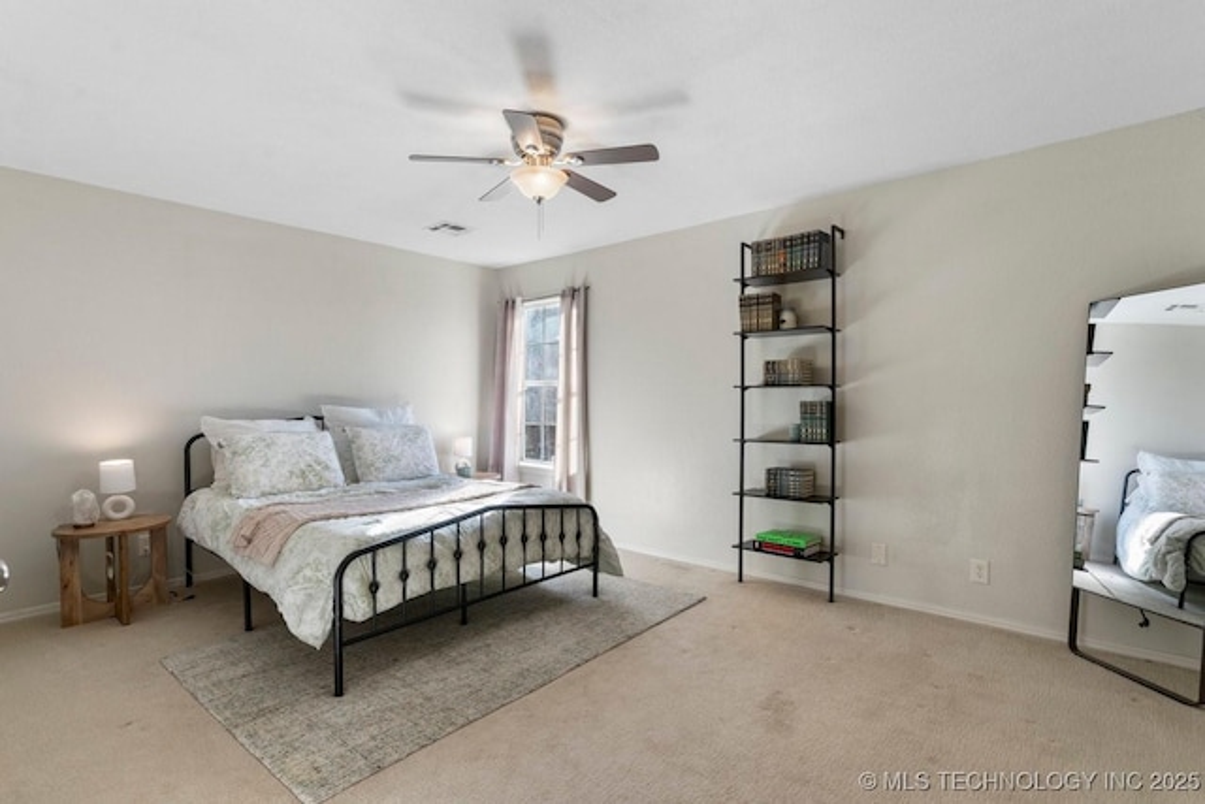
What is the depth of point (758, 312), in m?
3.910
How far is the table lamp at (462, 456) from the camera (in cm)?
524.6
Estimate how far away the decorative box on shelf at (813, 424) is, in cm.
371.3
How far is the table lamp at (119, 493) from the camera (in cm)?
348.5
